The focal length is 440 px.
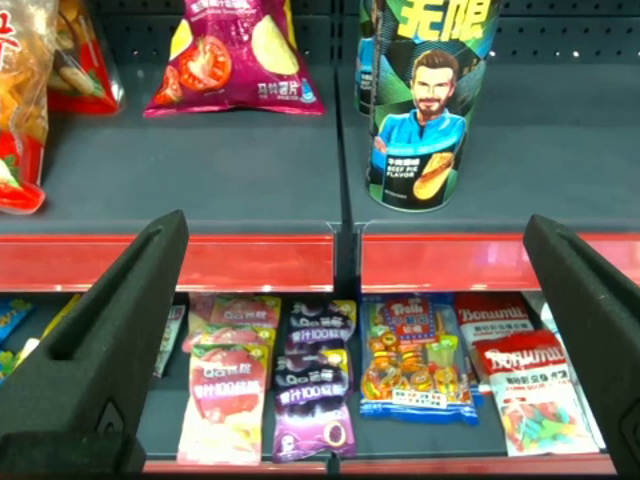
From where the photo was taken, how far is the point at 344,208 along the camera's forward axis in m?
0.312

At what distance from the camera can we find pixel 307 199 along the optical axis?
12.30 inches

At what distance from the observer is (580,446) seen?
22.46 inches

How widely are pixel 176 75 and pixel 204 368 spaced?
1.365 ft

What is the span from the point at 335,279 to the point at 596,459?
0.519 m

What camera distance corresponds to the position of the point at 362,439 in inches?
22.78

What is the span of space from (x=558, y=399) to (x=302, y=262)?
506mm

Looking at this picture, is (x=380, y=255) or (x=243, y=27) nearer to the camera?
(x=380, y=255)

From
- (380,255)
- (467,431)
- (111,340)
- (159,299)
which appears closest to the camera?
(111,340)

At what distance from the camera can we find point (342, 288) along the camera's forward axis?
31.6 centimetres

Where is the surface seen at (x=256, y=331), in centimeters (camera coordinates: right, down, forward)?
(-9.7, 14.1, 67.5)

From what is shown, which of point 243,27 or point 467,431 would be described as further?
point 467,431

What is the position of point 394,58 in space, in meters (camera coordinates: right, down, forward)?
(0.041, -0.101, 0.243)

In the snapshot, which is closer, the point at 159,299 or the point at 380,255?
the point at 159,299

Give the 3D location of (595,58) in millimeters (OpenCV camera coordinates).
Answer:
(324, -214, 508)

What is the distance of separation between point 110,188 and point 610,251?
353 millimetres

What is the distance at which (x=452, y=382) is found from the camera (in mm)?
618

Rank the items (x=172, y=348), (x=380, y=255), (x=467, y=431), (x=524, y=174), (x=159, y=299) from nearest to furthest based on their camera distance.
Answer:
(x=159, y=299)
(x=380, y=255)
(x=524, y=174)
(x=467, y=431)
(x=172, y=348)

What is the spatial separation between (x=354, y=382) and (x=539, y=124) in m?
0.419

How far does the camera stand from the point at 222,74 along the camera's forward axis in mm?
385

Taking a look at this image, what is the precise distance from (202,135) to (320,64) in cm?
19.5

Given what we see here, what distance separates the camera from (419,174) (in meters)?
0.280

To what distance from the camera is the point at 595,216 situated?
0.297 meters
